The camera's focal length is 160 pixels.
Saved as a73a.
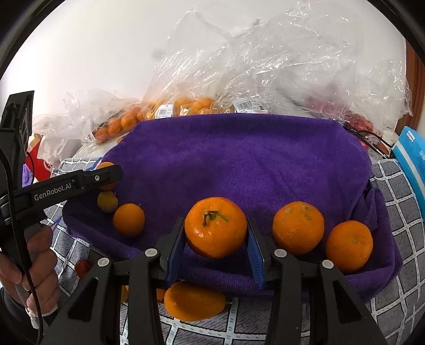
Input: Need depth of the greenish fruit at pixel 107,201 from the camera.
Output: 6.2 inches
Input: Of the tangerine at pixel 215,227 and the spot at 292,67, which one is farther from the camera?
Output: the spot at 292,67
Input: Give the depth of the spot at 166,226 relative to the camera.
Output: 5.8 inches
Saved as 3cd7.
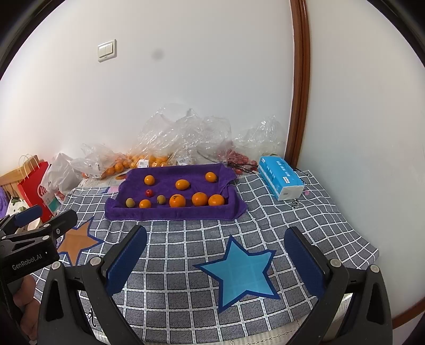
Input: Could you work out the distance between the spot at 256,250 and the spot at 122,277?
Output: 11.9 inches
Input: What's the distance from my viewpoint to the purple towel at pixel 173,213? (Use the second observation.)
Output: 15.3 inches
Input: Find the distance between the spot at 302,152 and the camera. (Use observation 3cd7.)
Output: 26.4 inches
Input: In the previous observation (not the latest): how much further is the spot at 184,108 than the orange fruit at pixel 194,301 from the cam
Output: 7.3 inches
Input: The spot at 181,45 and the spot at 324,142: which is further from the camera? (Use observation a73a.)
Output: the spot at 181,45
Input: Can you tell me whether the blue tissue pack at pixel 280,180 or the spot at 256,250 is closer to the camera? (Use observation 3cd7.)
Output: the spot at 256,250
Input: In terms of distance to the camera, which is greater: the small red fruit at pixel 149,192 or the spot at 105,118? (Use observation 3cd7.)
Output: the spot at 105,118
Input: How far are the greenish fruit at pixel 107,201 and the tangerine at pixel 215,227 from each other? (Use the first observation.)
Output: 5.5 inches
